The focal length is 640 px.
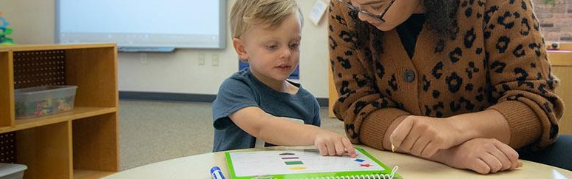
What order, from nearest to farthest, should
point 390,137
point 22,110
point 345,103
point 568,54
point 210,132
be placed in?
1. point 390,137
2. point 345,103
3. point 22,110
4. point 568,54
5. point 210,132

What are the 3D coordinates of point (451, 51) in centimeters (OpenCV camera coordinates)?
(36, -8, 134)

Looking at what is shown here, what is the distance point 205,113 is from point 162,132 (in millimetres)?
1179

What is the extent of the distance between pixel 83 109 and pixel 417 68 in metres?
2.37

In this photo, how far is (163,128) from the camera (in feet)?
17.7

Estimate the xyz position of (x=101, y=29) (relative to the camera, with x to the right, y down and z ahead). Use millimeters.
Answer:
(-2010, -670, 7527)

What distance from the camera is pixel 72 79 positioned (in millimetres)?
3551

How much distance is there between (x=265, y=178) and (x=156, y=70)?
21.7 ft

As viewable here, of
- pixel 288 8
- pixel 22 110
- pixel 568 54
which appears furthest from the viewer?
pixel 568 54

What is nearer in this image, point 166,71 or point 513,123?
point 513,123

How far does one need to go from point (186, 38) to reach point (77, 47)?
3812 millimetres

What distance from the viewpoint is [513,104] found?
4.06 feet

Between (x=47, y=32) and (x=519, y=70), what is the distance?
24.1 ft

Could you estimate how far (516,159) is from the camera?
3.54 ft

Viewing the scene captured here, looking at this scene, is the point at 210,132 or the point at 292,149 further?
the point at 210,132

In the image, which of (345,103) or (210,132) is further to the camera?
(210,132)

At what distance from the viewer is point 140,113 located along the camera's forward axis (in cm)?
639

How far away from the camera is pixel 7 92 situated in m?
2.84

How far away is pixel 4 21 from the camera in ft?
25.8

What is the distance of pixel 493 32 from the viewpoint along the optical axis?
1.30 meters

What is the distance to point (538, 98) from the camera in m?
1.22

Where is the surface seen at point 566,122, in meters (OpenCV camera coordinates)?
(1.88, 0.22, 4.09)

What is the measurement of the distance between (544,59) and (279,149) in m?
0.58
